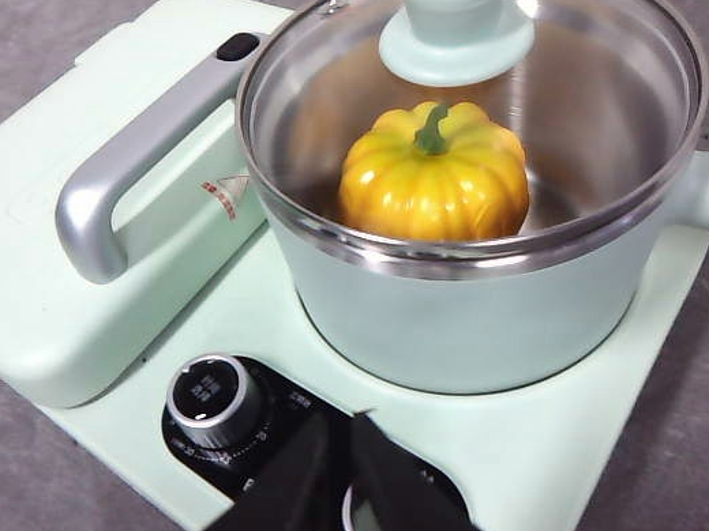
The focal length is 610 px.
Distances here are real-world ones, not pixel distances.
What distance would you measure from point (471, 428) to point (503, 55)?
0.132 metres

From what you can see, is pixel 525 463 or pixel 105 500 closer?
pixel 525 463

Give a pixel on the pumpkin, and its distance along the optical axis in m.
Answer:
[435, 173], 0.242 m

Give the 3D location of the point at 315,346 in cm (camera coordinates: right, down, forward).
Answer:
(-1.7, 3.5, 26.5)

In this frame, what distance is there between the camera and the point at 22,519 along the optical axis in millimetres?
292

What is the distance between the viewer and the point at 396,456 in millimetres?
100

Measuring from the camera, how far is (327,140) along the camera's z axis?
26.8cm

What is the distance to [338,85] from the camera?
265mm

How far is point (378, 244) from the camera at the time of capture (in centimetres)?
18.1

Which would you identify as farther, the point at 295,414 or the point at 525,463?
the point at 295,414

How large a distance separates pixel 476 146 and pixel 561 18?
2.17 inches

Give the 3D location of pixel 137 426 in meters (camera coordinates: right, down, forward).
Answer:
(-0.091, 0.067, 0.252)

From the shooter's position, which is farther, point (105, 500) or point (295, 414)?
point (105, 500)

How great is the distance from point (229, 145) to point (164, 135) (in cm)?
4.5

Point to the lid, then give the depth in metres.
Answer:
(476, 45), 0.194 metres

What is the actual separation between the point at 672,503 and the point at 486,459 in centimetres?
9.5

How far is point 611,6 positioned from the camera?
0.229m

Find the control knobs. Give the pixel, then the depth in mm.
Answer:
(214, 399), 232 mm

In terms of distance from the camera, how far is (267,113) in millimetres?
240

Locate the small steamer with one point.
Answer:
[462,317]

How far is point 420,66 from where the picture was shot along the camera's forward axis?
7.82 inches
